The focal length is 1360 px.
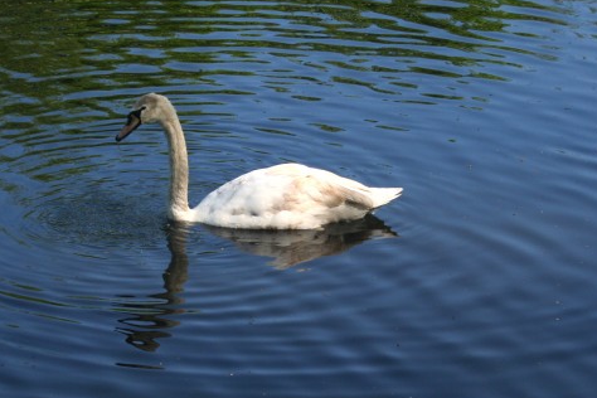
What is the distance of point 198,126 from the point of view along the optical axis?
16977mm

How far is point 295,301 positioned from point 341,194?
210 centimetres

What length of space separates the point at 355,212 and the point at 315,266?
114cm

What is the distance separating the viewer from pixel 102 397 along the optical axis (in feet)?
35.0

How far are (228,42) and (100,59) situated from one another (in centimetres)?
200

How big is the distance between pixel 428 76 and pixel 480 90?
867 millimetres

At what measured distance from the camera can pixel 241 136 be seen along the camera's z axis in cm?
1670

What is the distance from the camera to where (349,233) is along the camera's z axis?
14.3 m

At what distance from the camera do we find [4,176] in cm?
1506

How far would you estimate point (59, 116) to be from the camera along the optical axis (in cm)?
1696

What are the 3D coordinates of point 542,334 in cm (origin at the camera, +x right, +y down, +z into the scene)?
(213, 118, 1193)

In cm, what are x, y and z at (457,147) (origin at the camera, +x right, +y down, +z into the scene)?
(189, -61, 1625)

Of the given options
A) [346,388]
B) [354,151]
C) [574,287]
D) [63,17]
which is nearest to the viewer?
[346,388]

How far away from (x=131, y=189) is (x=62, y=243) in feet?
6.58

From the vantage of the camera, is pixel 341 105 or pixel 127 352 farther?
pixel 341 105

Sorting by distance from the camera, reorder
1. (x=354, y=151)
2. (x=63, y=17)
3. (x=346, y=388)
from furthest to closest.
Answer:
(x=63, y=17) → (x=354, y=151) → (x=346, y=388)

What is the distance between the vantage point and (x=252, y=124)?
17006 millimetres

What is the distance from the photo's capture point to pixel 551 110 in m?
17.6

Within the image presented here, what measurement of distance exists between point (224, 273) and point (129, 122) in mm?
2734

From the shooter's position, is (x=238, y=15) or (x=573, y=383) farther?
(x=238, y=15)

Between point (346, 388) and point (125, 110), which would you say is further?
point (125, 110)

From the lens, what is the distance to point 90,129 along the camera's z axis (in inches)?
654

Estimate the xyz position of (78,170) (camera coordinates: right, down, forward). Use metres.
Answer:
(-2.48, -0.32, 15.39)
